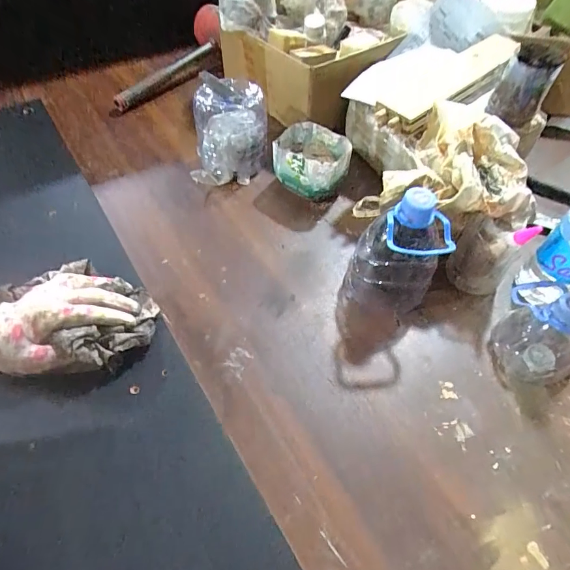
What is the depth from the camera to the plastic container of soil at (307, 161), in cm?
56.9
